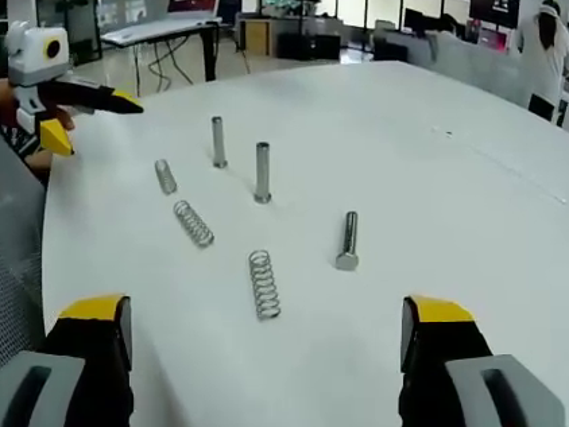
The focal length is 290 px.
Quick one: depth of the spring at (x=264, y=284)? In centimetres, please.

20.1 cm

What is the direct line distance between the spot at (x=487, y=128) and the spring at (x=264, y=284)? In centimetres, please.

58.2 cm

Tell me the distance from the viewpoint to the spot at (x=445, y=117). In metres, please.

0.508 m

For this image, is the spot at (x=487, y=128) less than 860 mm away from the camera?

yes

